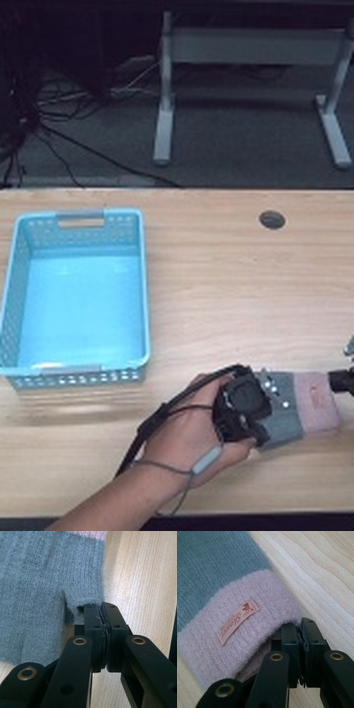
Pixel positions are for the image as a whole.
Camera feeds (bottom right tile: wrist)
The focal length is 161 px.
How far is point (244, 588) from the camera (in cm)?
13.6
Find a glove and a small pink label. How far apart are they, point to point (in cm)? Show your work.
Glove: pixel (207, 594), depth ≈ 14.1 cm
Small pink label: pixel (237, 621), depth ≈ 11.5 cm
Difference across the image ≈ 4.2 cm
Depth difference = 14.1 − 11.5 = 2.6 cm
Distance = √(difference across the image² + depth difference²) = √(4.2² + 2.6²) = 4.9 cm
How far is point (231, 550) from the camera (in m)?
0.16
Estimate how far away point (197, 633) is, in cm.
12.5
